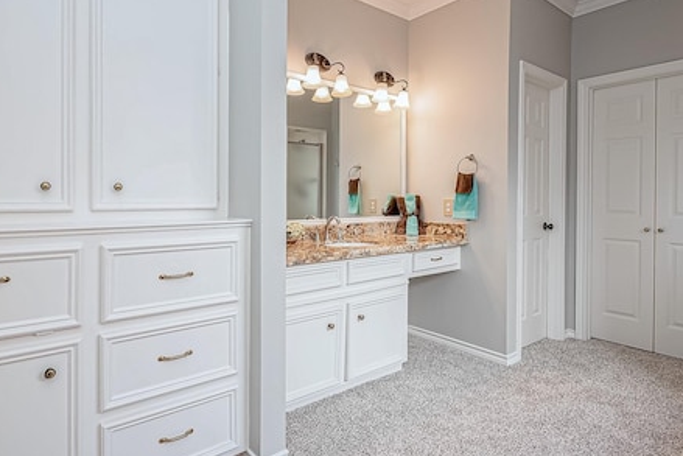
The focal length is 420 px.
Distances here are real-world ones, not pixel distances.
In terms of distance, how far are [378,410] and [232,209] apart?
1.35 m

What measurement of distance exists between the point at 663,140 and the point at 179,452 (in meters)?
3.65

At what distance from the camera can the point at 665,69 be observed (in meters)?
3.13

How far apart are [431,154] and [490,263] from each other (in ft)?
3.01

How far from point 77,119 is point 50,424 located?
1.01m

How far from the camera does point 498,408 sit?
243 centimetres

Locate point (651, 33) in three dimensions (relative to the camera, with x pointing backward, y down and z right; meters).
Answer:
(-3.18, -1.40, 2.17)

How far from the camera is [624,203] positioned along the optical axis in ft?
11.3

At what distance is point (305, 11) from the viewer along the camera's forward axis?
2712 mm

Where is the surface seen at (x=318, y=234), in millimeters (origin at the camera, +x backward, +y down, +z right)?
(-2889, 35, -183)

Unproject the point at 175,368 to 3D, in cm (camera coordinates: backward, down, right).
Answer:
(-153, 52, -64)

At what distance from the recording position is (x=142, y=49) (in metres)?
1.44

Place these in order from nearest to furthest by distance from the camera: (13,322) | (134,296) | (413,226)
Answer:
(13,322), (134,296), (413,226)

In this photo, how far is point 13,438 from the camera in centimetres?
120

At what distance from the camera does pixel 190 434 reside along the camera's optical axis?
5.24ft

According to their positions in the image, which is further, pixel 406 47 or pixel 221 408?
pixel 406 47

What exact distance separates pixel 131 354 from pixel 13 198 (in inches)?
25.9

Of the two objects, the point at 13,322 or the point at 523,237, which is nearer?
the point at 13,322

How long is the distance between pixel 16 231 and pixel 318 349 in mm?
1577

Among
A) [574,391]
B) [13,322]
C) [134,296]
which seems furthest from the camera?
[574,391]

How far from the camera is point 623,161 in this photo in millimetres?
3430

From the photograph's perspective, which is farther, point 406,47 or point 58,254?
point 406,47

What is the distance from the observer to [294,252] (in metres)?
2.25
